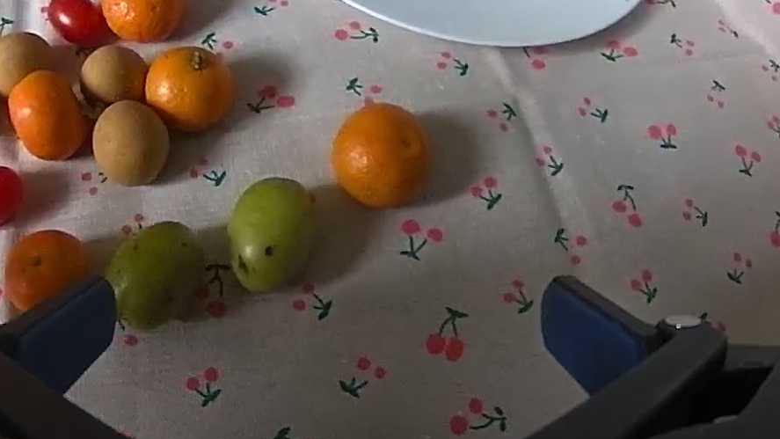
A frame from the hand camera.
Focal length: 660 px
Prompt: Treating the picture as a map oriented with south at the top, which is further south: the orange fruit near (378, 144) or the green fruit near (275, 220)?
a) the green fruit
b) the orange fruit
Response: b

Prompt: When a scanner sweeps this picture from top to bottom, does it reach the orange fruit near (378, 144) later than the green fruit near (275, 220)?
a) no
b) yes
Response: a

